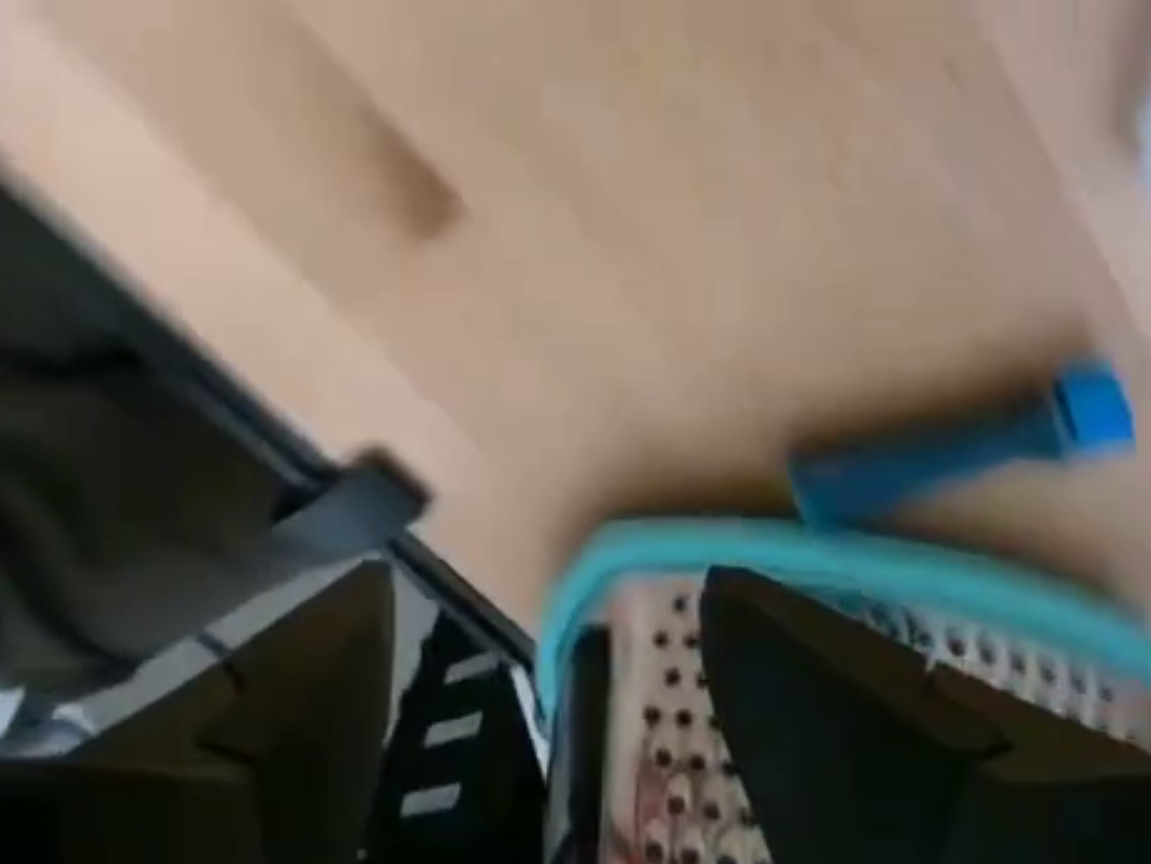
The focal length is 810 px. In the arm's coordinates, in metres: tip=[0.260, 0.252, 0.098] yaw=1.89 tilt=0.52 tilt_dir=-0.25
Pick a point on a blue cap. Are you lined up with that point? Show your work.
Blue cap: pixel (1092, 400)
Going straight down, the gripper lands at: (651, 229)
Gap right in the image ≈ 0.095 m
Gap up in the image ≈ -0.019 m
Image right, in the arm's axes = (cos(yaw), sin(yaw)) = (cos(1.89), sin(1.89)) = (-0.314, 0.949)
Image up, in the arm's axes = (-sin(yaw), cos(yaw)) = (-0.949, -0.314)
Move = gap right × image right + gap up × image up = 0.095 × (-0.314, 0.949) + (-0.019) × (-0.949, -0.314) = (-0.012, 0.096) m
Goal = tip + move = (0.260, 0.252) + (-0.012, 0.096) = (0.248, 0.348) m
Length of the move = √((-0.012)² + 0.096²) = 0.097 m
Lined up (within 0.02 m)? 0.097 ≥ 0.02, so no
